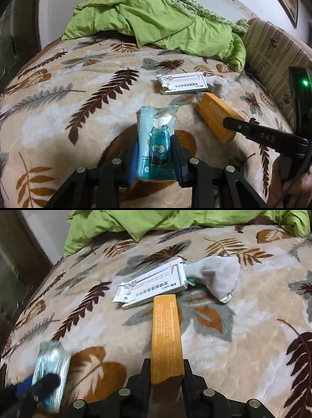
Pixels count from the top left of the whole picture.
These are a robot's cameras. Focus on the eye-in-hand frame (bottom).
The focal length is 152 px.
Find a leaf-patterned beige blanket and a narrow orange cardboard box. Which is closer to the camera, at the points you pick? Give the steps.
Leaf-patterned beige blanket: pixel (266, 325), depth ≈ 15.8 cm
Narrow orange cardboard box: pixel (167, 337), depth ≈ 12.1 cm
Comparison: 12.1 < 15.8
Closer to the camera: narrow orange cardboard box
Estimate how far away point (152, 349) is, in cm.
11.3
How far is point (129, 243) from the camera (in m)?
0.430
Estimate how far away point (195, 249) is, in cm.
31.3
